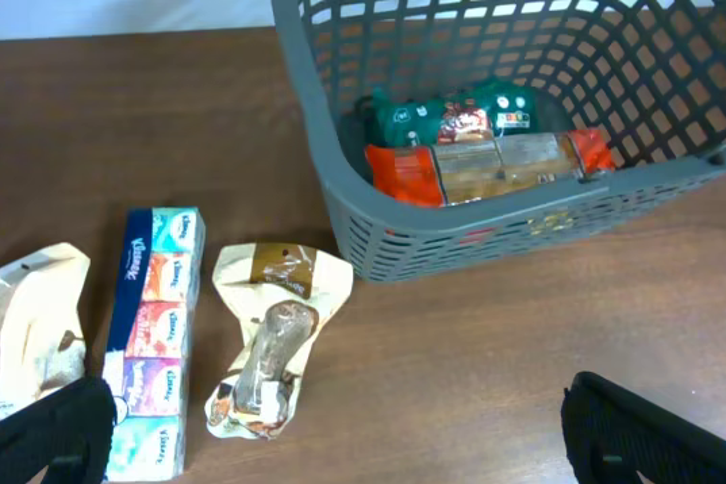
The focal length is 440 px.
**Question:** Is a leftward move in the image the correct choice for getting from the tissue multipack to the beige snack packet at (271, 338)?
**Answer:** No.

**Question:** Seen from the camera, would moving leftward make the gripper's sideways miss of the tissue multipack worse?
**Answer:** No.

